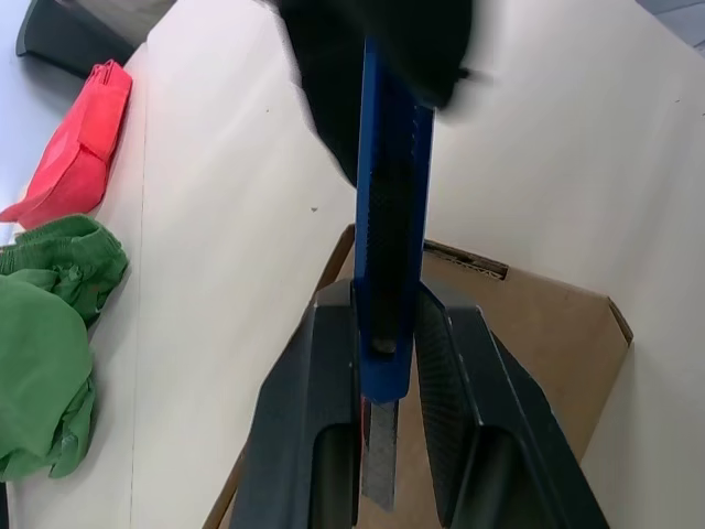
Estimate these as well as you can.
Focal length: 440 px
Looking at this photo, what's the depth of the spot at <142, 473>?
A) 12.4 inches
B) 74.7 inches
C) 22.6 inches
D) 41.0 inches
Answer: A
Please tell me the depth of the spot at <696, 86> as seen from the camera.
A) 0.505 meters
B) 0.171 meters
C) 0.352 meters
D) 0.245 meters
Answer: B
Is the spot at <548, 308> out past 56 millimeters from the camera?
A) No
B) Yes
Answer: B
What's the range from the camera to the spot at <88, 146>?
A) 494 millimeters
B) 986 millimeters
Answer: A
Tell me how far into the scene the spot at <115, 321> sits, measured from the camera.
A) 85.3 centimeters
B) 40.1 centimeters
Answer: B
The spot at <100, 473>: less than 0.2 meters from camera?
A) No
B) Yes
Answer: A
